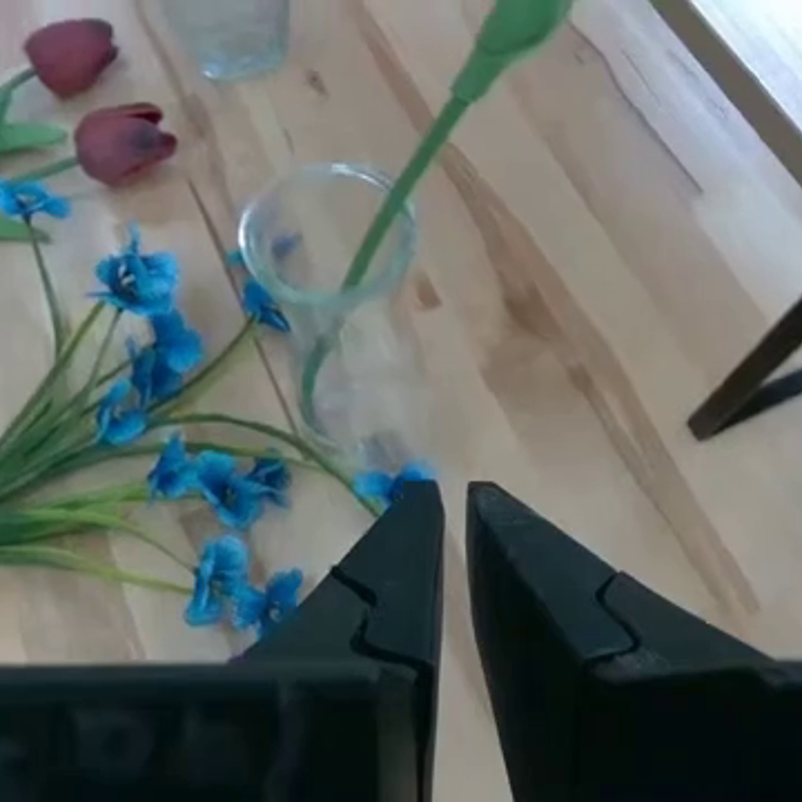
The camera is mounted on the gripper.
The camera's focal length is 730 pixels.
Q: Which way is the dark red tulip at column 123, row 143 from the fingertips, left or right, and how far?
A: Left by 14cm
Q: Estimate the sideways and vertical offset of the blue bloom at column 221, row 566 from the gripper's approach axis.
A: Left by 8cm and down by 10cm
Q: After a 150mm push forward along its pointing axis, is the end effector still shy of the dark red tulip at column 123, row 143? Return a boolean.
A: True
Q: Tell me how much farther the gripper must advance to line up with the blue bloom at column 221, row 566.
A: 13cm
